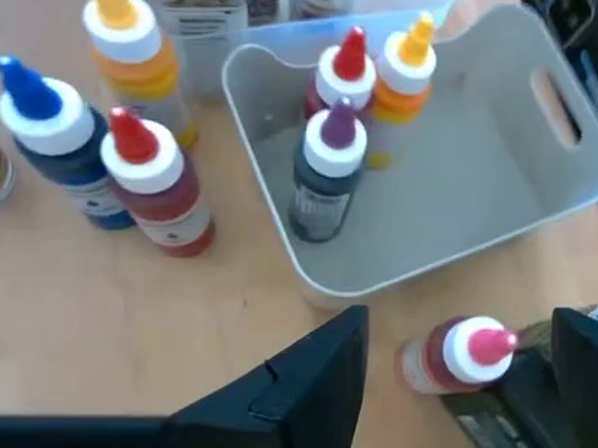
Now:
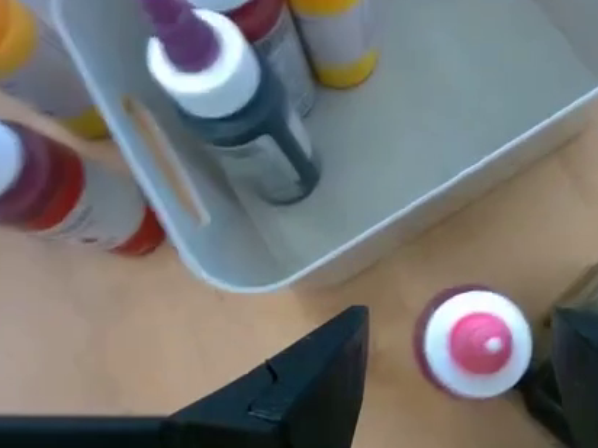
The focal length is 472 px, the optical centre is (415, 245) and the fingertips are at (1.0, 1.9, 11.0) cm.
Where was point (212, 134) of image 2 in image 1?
[316, 184]
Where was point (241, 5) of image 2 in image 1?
[360, 109]
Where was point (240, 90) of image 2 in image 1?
[352, 166]
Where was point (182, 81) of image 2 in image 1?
[323, 151]
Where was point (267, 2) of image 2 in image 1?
[367, 109]
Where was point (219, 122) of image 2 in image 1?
[325, 179]
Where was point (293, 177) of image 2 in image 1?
[336, 224]
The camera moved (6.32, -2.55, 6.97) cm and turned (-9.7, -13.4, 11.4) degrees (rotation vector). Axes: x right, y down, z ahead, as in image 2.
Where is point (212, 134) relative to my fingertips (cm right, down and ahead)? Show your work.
In image 1: (316, 184)
Lens distortion: small
With the camera's turn undone = (316, 184) rotated by (9.7, 13.4, -11.4) degrees = (408, 113)
Shift in x = 408 - 212 = 196 px
Pixels from centre = 408 - 415 = -7 px
Depth = (focal length · move right - pixels from centre · move ahead) / shift = (472 · 6.32 - (-7) · 6.97) / 196 = (2983.04 - (-48.79)) / 196 = 3031.83 / 196 = 15.5 cm
Right of the camera = (x - centre x) · depth / focal length = (212 - 415) · 15.5 / 472 = -6.7 cm
Down from the camera = (y - centre y) · depth / focal length = (134 - 245) · 15.5 / 472 = -3.6 cm
Offset = (right, down, depth) - fingertips = (-6.7, -3.6, 15.5) - (1.0, 1.9, 11.0) = (-7.7, -5.5, 4.5) cm
Between the fingers? no
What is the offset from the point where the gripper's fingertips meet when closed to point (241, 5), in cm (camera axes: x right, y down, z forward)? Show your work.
In image 1: (360, 109)
Lens distortion: small
With the camera's turn undone = (360, 109) rotated by (9.7, 13.4, -11.4) degrees = (435, 22)
Shift in x = 435 - 241 = 194 px
Pixels from centre = 435 - 415 = 20 px
Depth = (focal length · move right - pixels from centre · move ahead) / shift = (472 · 6.32 - 20 · 6.97) / 194 = (2983.04 - 139.4) / 194 = 2843.64 / 194 = 14.7 cm
Right of the camera = (x - centre x) · depth / focal length = (241 - 415) · 14.7 / 472 = -5.4 cm
Down from the camera = (y - centre y) · depth / focal length = (5 - 245) · 14.7 / 472 = -7.5 cm
Offset = (right, down, depth) - fingertips = (-5.4, -7.5, 14.7) - (1.0, 1.9, 11.0) = (-6.4, -9.4, 3.7) cm
Between the fingers? no
